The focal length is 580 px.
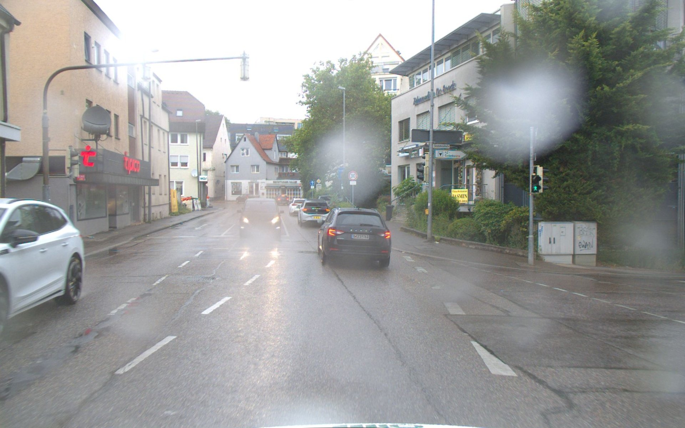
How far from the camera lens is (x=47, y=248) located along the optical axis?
7.99 m

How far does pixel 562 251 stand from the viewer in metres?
19.9

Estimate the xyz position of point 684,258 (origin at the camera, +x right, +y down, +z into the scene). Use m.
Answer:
(13.19, 1.78, 22.59)

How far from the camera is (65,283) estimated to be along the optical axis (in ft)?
28.1

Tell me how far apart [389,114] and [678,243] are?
28676mm

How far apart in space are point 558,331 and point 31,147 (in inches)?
840

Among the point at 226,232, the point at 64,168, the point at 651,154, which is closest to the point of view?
the point at 651,154

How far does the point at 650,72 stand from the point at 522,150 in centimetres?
460

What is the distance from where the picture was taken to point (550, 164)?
20447mm

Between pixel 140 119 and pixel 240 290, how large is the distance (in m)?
26.8

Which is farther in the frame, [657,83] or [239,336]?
[657,83]

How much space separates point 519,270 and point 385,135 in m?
35.1

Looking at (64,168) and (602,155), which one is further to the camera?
(64,168)

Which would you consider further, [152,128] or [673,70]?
[152,128]

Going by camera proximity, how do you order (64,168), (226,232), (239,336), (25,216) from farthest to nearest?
(226,232) > (64,168) > (25,216) > (239,336)

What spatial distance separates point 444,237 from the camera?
22583 millimetres

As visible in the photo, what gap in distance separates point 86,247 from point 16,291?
2.90 m

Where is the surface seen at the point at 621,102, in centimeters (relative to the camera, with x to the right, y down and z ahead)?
(900, -338, 1897)

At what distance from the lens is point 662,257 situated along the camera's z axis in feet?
71.1

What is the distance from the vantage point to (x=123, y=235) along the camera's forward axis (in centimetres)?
2430

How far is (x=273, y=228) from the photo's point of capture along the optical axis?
24.8 metres

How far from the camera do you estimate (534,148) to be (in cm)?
2047

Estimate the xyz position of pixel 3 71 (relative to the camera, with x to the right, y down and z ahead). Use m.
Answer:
(-9.50, -3.66, 15.85)
